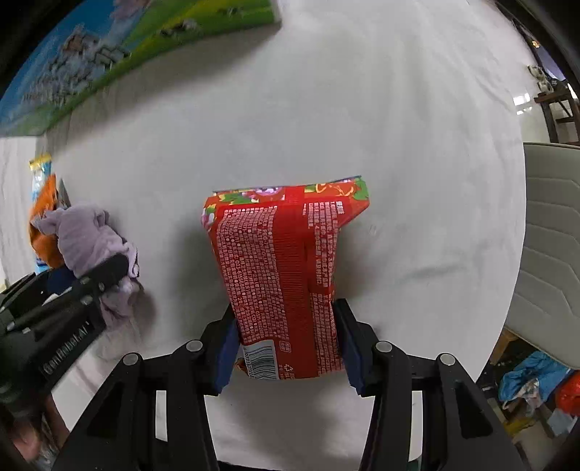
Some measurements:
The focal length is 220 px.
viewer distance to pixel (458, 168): 10.1 centimeters
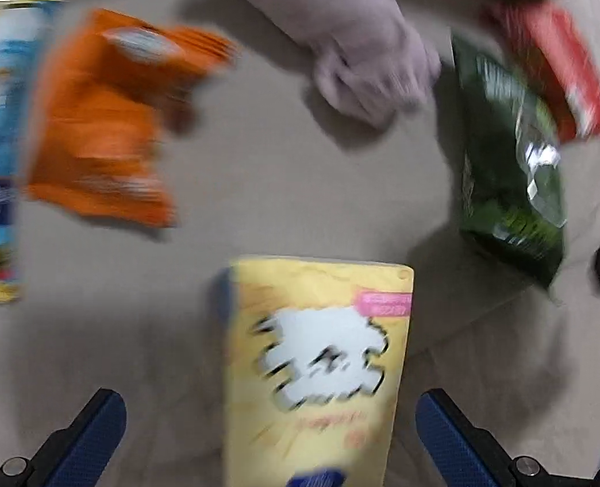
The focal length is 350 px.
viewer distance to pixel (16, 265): 11.8 centimeters
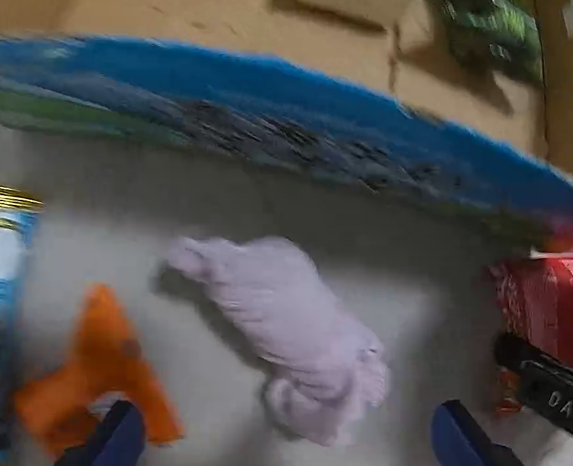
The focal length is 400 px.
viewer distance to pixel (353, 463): 23.4 centimeters
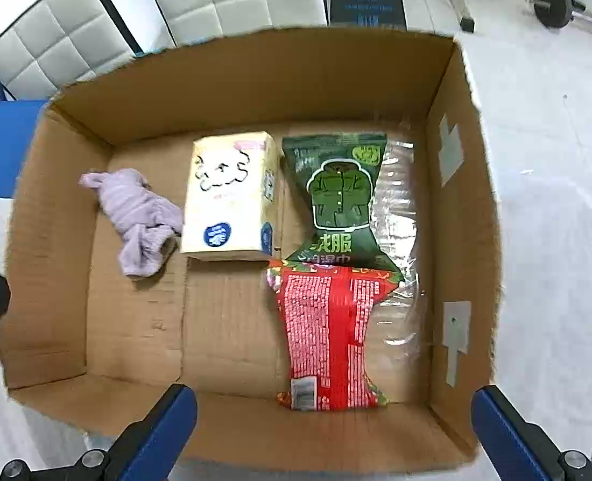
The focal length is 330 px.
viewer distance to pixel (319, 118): 27.1 centimeters
